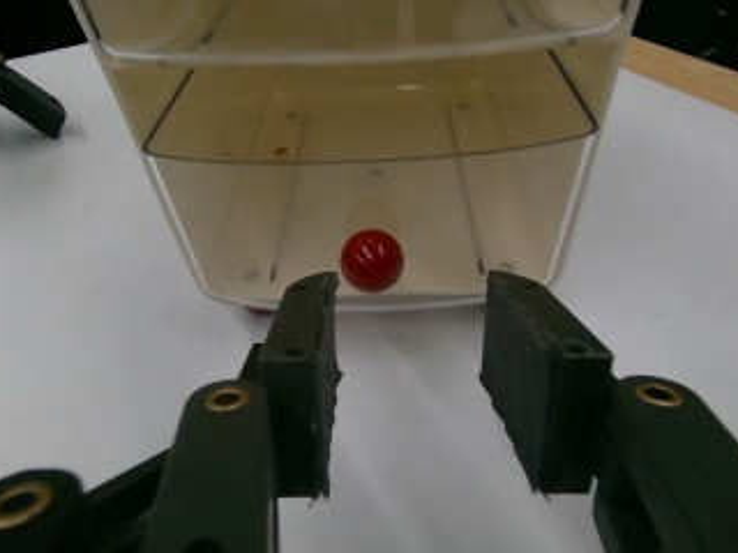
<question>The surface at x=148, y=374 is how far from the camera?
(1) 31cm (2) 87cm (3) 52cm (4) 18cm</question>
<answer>4</answer>
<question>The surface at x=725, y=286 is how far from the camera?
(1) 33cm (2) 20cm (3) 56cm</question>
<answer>2</answer>
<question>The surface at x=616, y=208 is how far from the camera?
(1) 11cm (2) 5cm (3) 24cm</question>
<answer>3</answer>
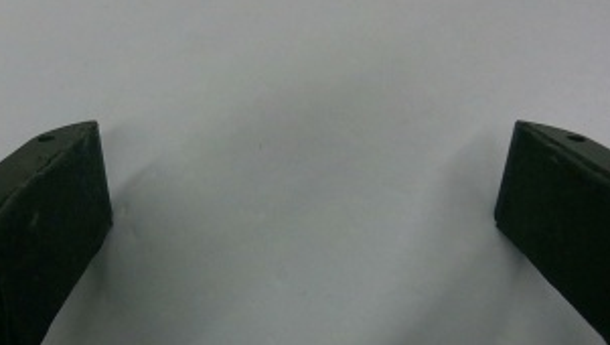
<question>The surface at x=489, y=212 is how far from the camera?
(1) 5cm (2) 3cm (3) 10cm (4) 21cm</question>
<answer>3</answer>
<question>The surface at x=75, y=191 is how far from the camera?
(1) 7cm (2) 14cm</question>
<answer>1</answer>
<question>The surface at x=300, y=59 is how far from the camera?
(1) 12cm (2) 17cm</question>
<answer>1</answer>
